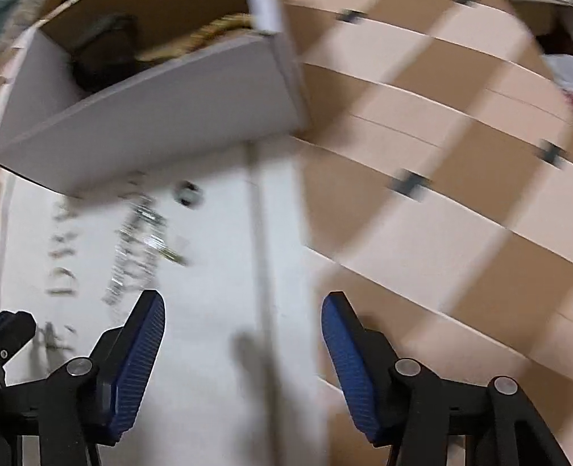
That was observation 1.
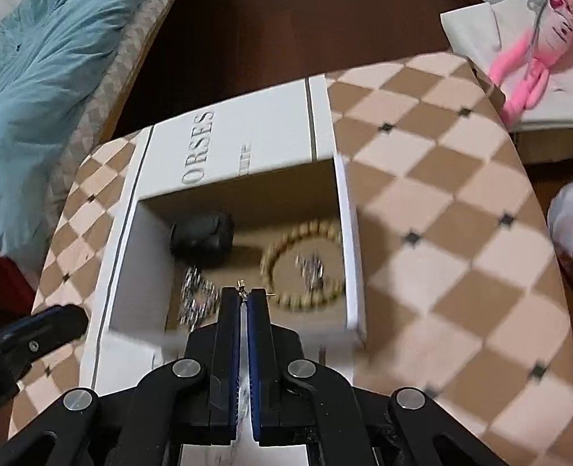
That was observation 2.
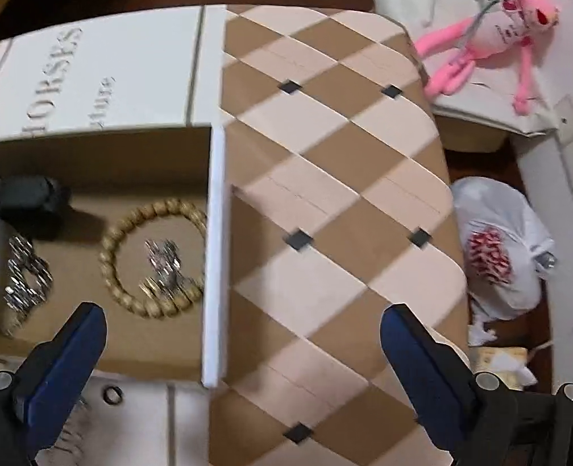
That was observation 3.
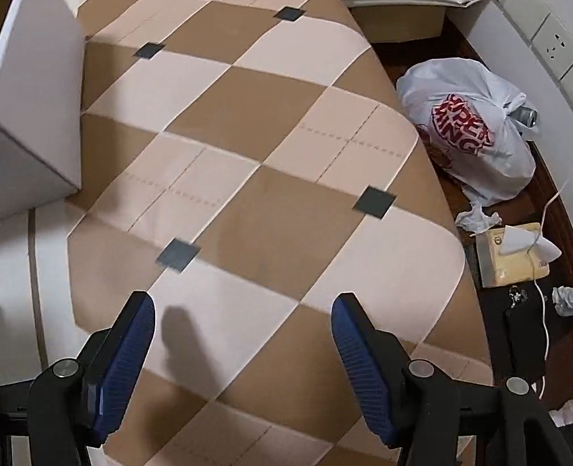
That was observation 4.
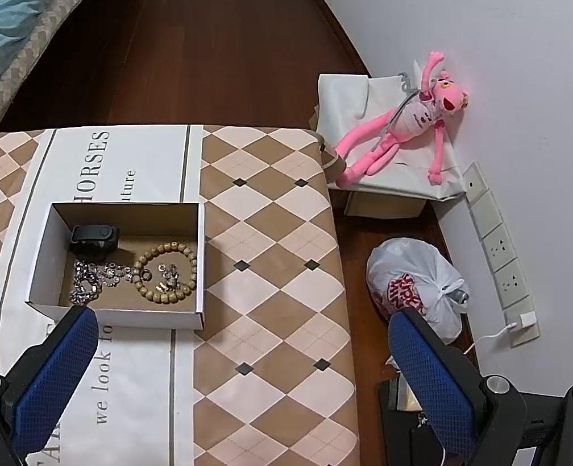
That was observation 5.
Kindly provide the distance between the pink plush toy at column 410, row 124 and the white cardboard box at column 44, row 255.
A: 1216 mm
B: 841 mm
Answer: B
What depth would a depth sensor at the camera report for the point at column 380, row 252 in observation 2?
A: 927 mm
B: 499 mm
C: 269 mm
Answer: C
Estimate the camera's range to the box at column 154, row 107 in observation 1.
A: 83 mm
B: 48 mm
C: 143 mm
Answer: C
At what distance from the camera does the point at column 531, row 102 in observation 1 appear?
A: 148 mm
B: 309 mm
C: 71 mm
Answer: A
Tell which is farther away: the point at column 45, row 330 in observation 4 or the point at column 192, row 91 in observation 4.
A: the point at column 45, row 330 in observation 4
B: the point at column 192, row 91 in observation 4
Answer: B
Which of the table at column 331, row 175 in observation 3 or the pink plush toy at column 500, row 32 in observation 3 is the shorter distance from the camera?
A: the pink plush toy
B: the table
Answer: B
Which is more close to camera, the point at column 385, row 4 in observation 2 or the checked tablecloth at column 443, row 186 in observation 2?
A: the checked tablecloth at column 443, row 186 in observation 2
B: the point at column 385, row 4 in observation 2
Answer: A
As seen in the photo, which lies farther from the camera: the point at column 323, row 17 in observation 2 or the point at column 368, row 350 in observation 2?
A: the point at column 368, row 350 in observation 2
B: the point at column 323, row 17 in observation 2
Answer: B
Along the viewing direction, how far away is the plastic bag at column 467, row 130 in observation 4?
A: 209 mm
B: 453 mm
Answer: B
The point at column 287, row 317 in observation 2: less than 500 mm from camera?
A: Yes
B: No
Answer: A
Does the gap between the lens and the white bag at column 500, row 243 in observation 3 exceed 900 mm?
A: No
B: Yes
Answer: A
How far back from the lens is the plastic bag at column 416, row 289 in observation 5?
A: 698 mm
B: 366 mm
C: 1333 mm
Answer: A
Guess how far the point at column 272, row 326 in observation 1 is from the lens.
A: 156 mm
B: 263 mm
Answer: A
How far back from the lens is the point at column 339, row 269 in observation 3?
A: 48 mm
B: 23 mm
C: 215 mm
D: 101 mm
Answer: C
